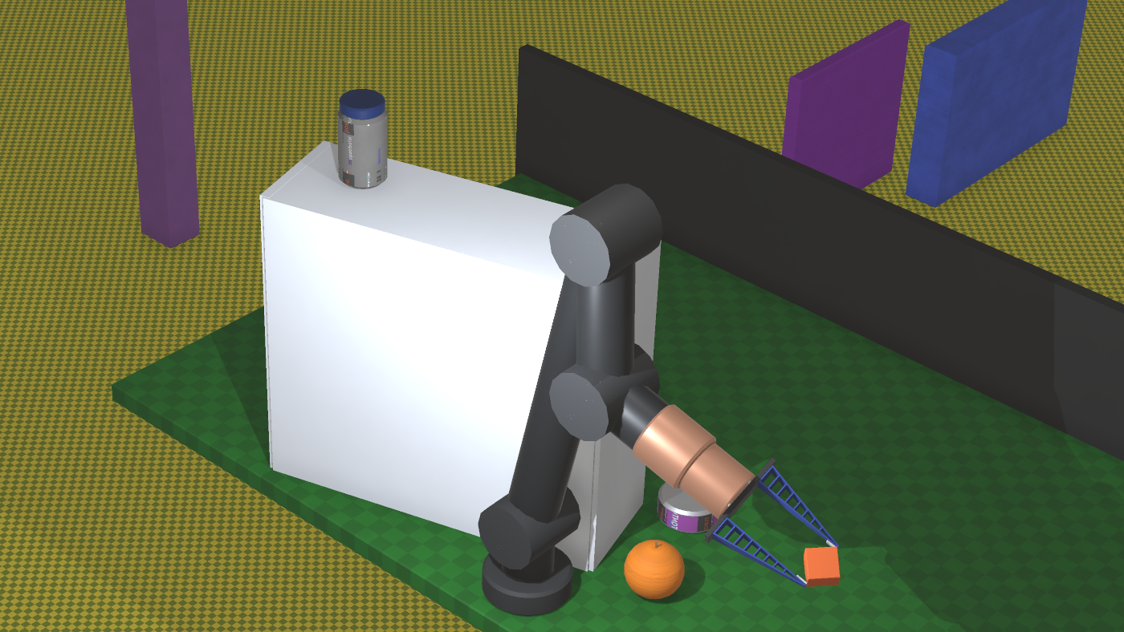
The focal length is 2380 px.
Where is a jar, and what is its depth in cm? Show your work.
Pixel: (362, 139)
Edge pixels: (361, 89), (363, 188)
Apparent size = sqrt((363 - 361)**2 + (188 - 89)**2) = 99 px
Actual size ~ 12.2 cm
Depth = focal length * actual size / apparent size = 2380 * 12.2 / 99 = 293.3 cm
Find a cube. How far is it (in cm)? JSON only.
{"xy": [821, 566], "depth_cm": 258.2}
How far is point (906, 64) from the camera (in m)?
6.17
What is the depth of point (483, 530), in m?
2.89
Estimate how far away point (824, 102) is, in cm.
531.7
